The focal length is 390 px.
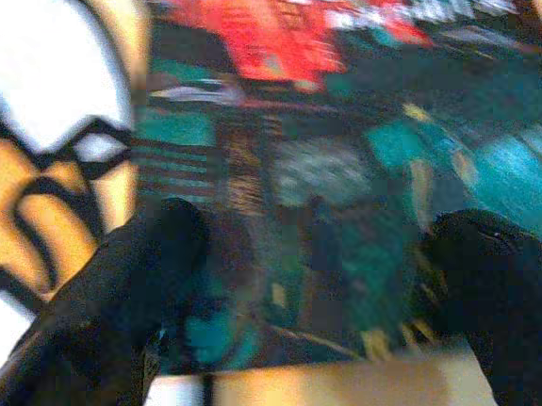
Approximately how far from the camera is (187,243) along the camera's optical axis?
8.9 cm

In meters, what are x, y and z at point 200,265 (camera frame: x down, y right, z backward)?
(0.016, -0.018, -0.101)

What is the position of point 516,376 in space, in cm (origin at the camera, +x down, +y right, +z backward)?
(3.0, 4.2, -6.5)

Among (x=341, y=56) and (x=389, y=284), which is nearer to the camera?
(x=389, y=284)

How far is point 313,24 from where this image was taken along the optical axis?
13.2 cm

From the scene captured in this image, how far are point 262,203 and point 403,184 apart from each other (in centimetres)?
4.1

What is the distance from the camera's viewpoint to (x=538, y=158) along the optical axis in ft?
0.361

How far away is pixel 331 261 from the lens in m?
0.102

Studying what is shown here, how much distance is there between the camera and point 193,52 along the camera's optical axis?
127 mm

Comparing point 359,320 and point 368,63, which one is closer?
point 359,320

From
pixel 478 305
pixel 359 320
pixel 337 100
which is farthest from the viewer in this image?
pixel 337 100

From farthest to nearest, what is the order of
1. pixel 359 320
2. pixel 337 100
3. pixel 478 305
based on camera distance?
1. pixel 337 100
2. pixel 359 320
3. pixel 478 305

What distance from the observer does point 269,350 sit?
95 mm

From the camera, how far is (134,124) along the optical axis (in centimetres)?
11.9

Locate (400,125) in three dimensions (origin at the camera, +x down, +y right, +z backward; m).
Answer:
(-0.024, 0.039, -0.116)

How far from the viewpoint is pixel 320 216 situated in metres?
0.106

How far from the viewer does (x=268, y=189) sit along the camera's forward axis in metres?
0.109

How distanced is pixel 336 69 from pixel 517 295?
87 mm

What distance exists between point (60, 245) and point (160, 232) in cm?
5.0

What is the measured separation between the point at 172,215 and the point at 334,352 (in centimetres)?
5.1

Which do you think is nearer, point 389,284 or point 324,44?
point 389,284

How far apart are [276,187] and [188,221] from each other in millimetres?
28

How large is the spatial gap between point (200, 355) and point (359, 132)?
0.076 m
